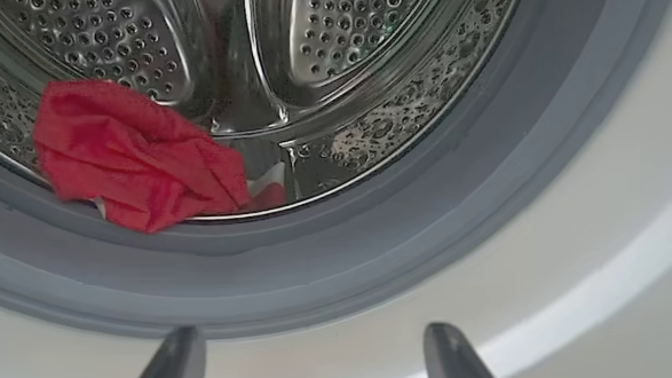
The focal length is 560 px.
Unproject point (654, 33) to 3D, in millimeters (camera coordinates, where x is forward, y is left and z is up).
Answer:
(204, -109, 52)

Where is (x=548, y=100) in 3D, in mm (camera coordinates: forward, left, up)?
(223, -81, 33)

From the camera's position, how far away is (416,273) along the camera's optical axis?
23.8cm

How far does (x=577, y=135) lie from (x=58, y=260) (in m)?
0.21

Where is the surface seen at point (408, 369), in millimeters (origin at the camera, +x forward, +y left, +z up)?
(259, -36, -87)

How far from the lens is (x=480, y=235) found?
9.39 inches

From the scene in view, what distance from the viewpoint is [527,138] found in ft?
0.74

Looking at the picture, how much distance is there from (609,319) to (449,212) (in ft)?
0.28

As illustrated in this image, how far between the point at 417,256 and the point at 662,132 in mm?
104

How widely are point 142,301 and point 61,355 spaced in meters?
0.04

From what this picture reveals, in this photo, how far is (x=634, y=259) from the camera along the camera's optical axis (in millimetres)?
231

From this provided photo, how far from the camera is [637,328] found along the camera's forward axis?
0.810 ft

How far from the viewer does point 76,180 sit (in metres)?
0.27

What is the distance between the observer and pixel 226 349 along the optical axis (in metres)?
0.23

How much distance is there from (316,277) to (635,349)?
15.0 cm

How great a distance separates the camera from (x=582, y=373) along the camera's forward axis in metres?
0.26

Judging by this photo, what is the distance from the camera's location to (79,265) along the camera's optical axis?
23.1 centimetres

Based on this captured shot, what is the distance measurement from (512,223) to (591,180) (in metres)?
0.03
